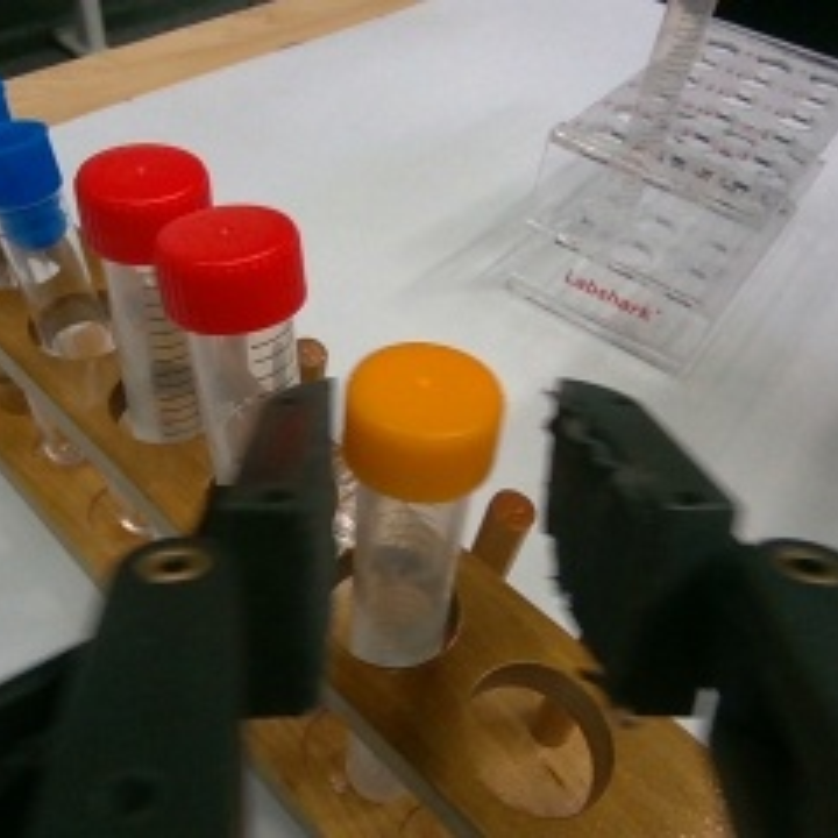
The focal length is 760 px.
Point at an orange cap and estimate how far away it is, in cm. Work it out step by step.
Position in the image: (420, 417)
Edges: (416, 501), (429, 344)
Apparent size = √((429 − 416)² + (501 − 344)²) = 158 px
Actual size ≈ 1.8 cm
Depth = focal length × actual size ÷ apparent size = 760 × 1.8 ÷ 158 = 8.7 cm
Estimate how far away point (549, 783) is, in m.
0.171
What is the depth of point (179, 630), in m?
0.060
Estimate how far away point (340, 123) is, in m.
0.403
